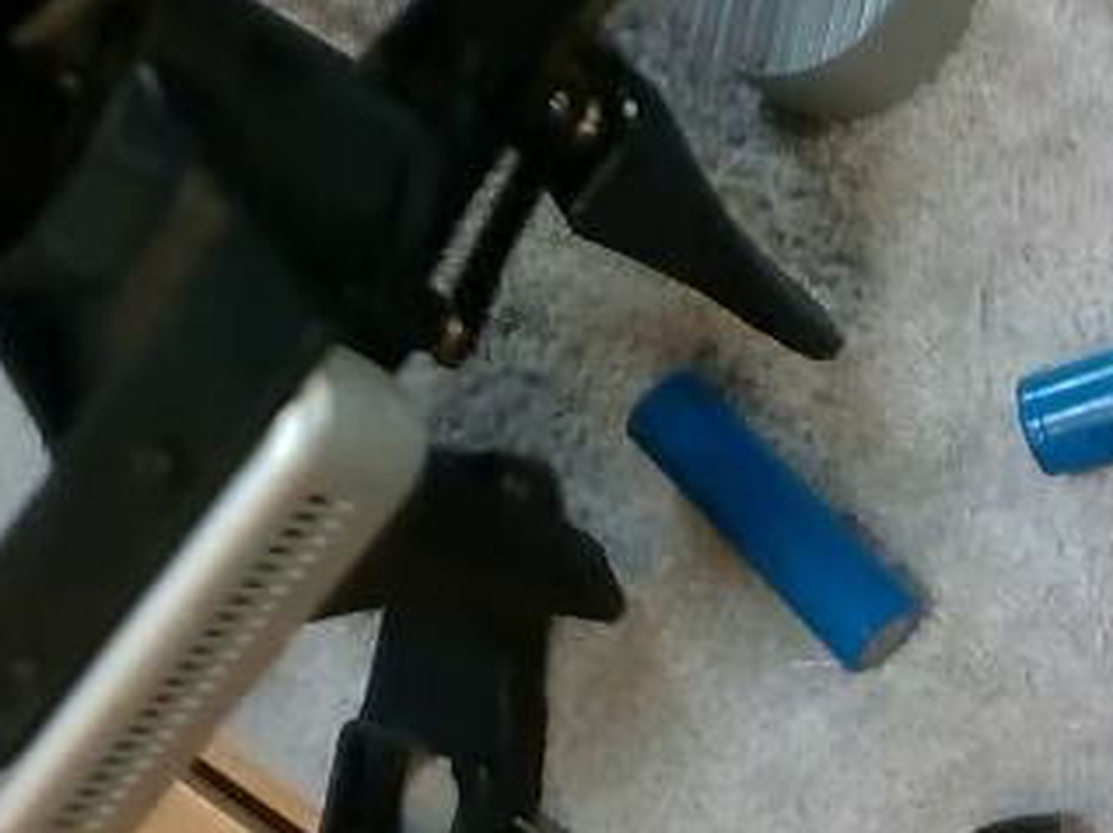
Input: I need the width of the blue cylinder located at 803,547. Use millimeters.
Output: roughly 16mm
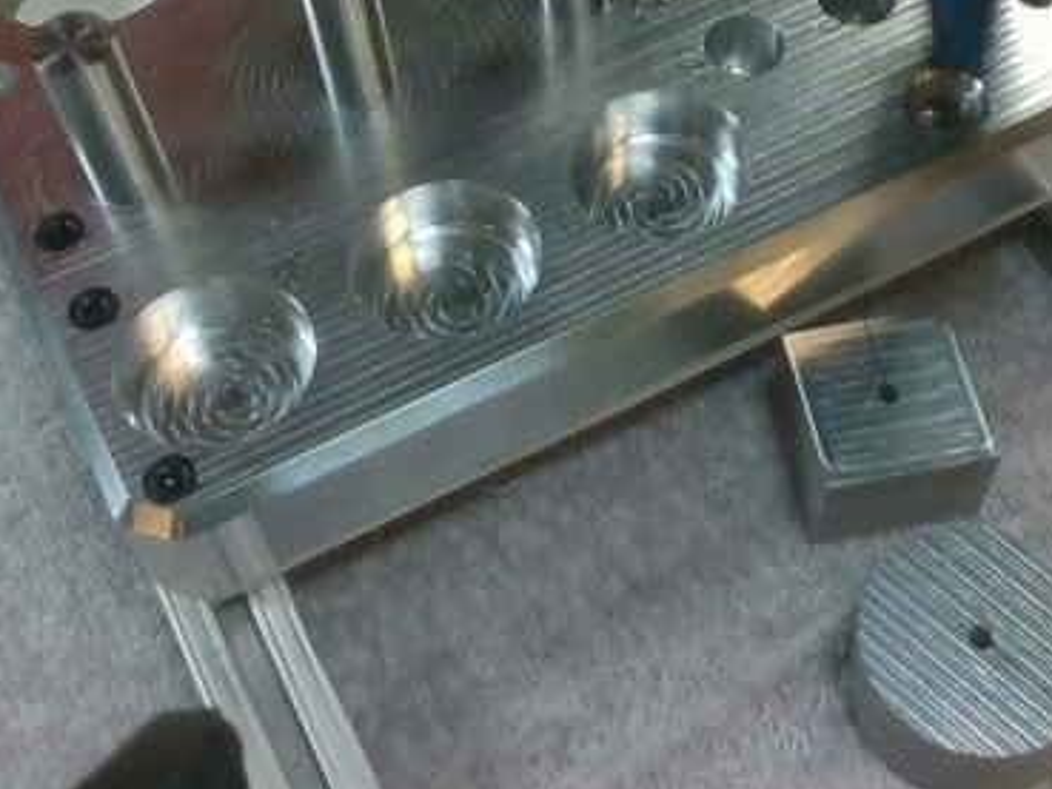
Input: I need the width of the square metal block located at 876,405. Use millimeters.
Output: roughly 43mm
